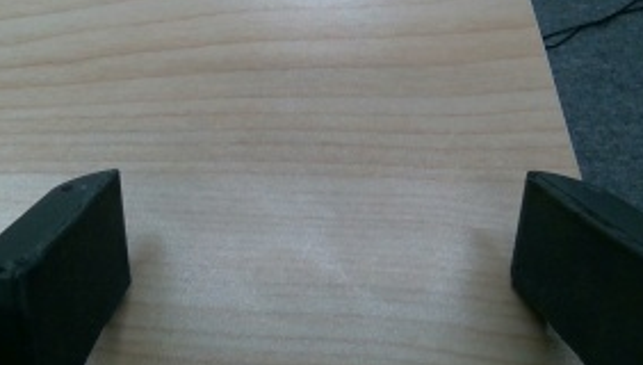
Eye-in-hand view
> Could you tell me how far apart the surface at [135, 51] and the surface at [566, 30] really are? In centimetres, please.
Roughly 117.1 centimetres
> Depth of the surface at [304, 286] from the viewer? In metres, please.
Roughly 0.102 metres
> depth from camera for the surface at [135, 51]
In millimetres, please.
Roughly 127 millimetres
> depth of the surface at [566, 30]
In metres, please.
Roughly 1.103 metres
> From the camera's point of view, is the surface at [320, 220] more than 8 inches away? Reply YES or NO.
NO
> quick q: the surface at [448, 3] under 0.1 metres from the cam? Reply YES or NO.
NO
